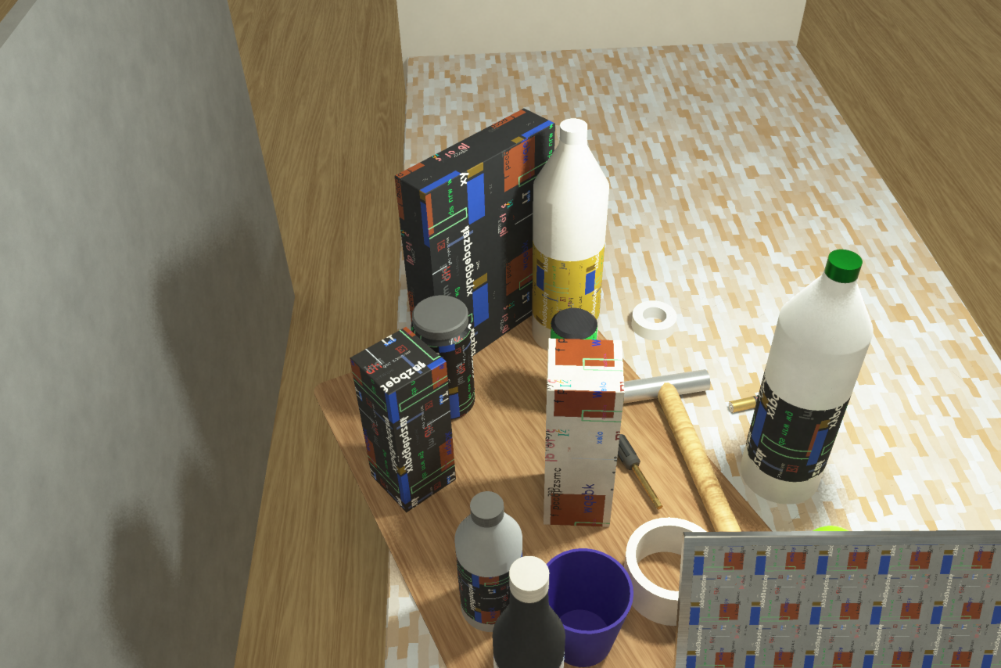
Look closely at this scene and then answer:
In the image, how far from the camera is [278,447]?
6.198ft

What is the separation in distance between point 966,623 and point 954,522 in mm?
243

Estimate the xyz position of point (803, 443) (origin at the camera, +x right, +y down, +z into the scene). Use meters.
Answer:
(0.313, 0.113, 0.936)

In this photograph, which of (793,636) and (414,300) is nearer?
(793,636)

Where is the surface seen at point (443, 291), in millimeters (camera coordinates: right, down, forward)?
(-67, -50, 1069)

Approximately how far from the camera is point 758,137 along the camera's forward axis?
5.135 ft

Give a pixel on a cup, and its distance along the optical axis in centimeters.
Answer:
(589, 602), 90.2 centimeters

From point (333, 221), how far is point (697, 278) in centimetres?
140.1

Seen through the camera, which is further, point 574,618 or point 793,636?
point 574,618

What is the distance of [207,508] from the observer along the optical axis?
1.438 m

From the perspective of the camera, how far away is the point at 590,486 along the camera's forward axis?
3.077ft

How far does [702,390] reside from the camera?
111.9 centimetres

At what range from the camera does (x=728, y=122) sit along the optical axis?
5.259 feet

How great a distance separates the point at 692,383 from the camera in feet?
3.640

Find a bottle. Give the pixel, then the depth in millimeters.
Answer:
[529, 621], 701 millimeters

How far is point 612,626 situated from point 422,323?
38.6cm

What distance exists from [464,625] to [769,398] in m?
0.384

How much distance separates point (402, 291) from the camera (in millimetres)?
1284

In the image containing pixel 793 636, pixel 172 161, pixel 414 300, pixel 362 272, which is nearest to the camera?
pixel 793 636
